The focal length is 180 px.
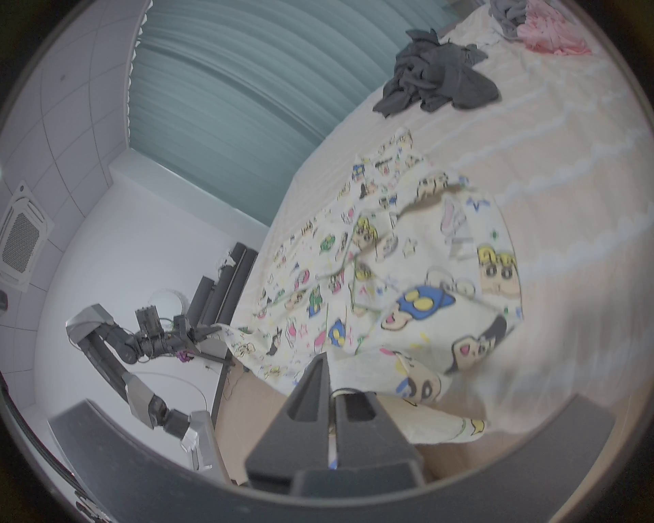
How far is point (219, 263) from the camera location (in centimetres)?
222.1

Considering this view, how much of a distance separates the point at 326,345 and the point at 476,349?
0.602 feet

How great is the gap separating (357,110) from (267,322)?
1.19 m

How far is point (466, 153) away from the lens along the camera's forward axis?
0.547ft

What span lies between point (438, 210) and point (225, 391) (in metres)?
2.67

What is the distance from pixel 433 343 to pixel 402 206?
6.33 inches

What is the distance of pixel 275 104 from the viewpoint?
1187 mm

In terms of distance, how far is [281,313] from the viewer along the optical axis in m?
0.36

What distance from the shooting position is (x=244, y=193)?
7.099 feet

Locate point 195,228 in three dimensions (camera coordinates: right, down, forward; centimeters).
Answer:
(-181.3, -44.8, 206.6)

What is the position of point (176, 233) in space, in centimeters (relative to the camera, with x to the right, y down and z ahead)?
(-202.7, -37.5, 192.6)

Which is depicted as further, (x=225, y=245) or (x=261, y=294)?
(x=225, y=245)

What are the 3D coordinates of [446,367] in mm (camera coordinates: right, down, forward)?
(79, 70, 91)

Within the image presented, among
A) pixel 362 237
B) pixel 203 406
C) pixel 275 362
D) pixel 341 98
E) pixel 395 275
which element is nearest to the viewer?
pixel 395 275

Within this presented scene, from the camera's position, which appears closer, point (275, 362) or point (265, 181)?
point (275, 362)

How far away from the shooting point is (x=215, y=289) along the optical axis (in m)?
2.01

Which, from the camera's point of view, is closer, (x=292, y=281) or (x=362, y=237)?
(x=362, y=237)

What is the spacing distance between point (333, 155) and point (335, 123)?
3.064ft

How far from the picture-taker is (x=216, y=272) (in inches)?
86.78

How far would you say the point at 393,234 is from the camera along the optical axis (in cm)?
21.8

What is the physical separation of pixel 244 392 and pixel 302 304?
169.6 cm

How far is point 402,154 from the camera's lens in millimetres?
232

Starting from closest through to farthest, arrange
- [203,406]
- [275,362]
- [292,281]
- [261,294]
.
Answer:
[275,362], [292,281], [261,294], [203,406]
